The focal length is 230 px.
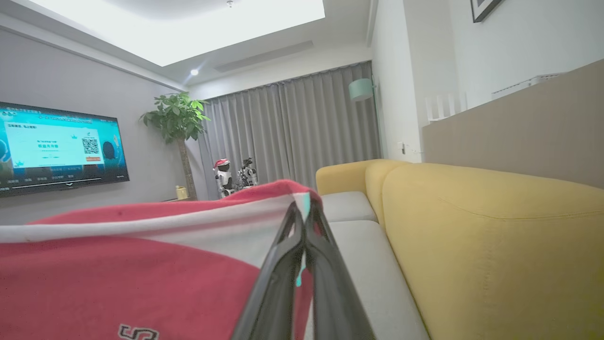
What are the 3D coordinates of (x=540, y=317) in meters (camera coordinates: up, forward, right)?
(-0.199, 0.338, 0.369)

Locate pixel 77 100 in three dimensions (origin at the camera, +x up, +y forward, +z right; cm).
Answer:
(88.9, 223.2, -225.1)

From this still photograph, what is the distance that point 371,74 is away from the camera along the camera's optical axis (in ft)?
11.468

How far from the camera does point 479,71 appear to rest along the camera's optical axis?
1.281 m

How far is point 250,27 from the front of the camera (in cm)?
271.2

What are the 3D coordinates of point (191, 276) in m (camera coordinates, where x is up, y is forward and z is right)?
(-0.056, 0.149, -0.072)

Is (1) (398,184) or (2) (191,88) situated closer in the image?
(1) (398,184)

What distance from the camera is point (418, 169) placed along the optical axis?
94.8 centimetres

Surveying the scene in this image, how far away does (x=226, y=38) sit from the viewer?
9.372ft

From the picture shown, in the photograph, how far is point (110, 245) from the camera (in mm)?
155

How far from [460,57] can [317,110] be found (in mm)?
2395

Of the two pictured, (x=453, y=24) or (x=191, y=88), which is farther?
(x=191, y=88)

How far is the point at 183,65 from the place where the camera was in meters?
3.434

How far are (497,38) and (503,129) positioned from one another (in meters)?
0.751

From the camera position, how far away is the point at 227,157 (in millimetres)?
4057

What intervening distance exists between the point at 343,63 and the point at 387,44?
1381 mm

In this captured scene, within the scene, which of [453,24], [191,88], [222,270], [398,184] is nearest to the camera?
[222,270]

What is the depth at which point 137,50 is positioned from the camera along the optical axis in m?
2.763

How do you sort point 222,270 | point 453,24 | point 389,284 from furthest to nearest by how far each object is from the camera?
1. point 453,24
2. point 389,284
3. point 222,270

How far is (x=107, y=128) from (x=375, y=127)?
134.09 inches

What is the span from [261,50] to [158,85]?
159.9 cm

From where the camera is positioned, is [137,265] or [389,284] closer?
[137,265]

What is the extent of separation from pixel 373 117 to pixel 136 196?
3.389 m
